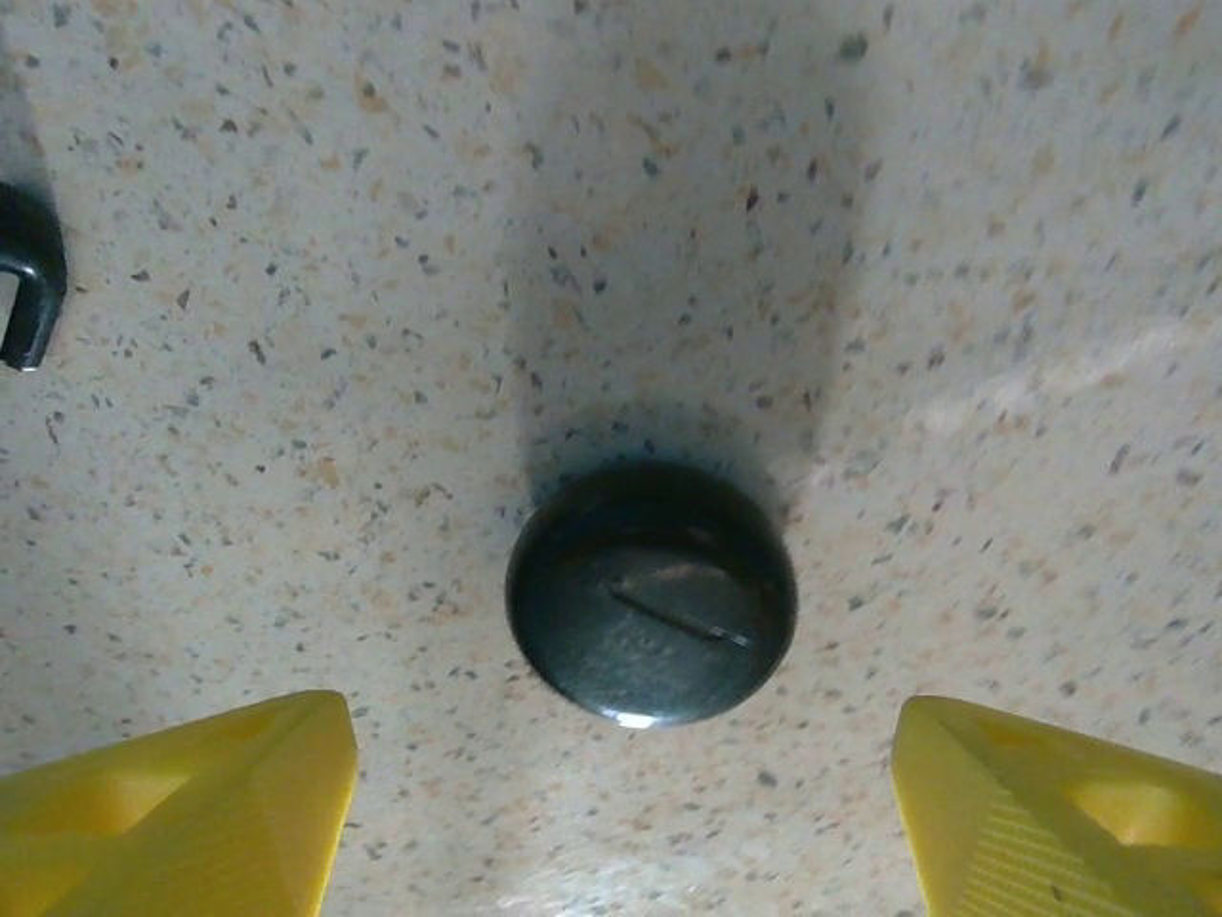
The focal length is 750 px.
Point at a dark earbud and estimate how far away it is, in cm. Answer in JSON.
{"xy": [23, 279], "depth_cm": 12.0}
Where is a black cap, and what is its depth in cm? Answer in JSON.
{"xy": [652, 591], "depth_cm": 11.7}
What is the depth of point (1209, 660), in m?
0.13
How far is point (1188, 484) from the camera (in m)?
0.12
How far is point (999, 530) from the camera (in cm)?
12.7
